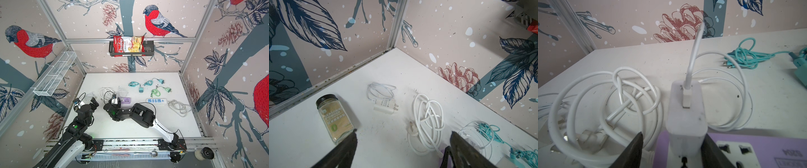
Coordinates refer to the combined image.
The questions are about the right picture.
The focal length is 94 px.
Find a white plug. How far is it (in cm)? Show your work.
Location: (686, 116)
Opposite edges: (666, 122), (705, 114)
Apparent size = √((705 - 666)² + (122 - 114)²) = 40 px
True size ≈ 2.8 cm
Distance = focal length × true size / apparent size = 94 × 2.8 / 40 = 6.6 cm
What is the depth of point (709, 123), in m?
0.14
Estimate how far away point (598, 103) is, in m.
0.20
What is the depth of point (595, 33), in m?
0.45
